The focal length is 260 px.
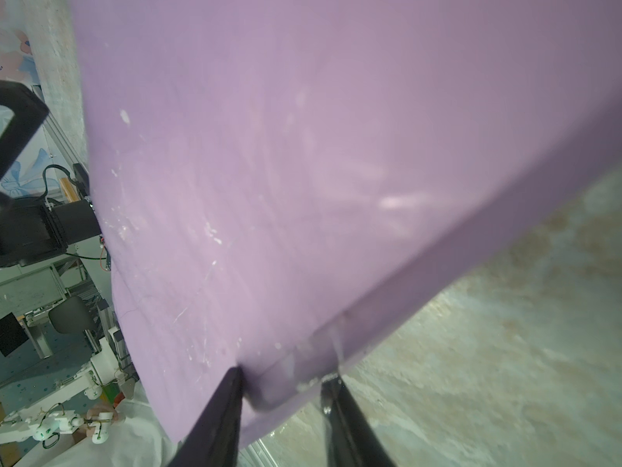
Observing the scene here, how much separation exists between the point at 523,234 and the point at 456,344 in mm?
54

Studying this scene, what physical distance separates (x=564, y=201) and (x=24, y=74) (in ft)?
2.60

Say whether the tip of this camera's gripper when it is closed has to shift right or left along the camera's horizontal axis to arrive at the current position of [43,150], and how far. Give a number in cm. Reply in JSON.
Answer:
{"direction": "left", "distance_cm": 62.6}

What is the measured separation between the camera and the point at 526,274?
10.0 cm

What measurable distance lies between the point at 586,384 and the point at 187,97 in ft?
0.50

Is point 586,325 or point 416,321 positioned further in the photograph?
point 416,321

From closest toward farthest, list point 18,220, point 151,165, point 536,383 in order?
point 151,165 < point 536,383 < point 18,220

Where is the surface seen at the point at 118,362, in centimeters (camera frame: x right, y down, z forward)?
(-67.2, 42.2, 84.3)

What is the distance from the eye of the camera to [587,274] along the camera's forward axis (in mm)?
91

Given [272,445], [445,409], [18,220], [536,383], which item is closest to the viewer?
[536,383]

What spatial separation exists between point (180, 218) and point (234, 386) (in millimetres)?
51

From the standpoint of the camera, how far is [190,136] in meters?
0.06

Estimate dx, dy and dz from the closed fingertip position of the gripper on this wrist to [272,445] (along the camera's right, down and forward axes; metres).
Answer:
(-0.034, 0.179, 0.205)

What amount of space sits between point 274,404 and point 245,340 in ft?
0.07

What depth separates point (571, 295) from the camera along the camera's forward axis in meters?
0.10

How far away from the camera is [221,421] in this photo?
0.216 feet

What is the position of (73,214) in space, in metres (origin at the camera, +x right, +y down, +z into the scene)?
(-0.383, -0.029, 0.381)

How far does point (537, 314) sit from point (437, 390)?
0.202 feet

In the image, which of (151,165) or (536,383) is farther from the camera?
(536,383)

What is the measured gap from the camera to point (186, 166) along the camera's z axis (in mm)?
64

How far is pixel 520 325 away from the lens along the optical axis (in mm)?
107

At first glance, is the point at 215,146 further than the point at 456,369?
No

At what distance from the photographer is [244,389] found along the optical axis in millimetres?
89

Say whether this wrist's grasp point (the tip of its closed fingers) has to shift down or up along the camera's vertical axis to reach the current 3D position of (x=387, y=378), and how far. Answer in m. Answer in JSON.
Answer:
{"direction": "down", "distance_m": 0.027}

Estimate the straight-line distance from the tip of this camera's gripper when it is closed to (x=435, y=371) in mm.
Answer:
84

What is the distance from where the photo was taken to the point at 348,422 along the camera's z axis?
6.9 cm

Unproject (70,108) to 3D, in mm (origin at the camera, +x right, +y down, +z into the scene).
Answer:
(-370, -180, 362)
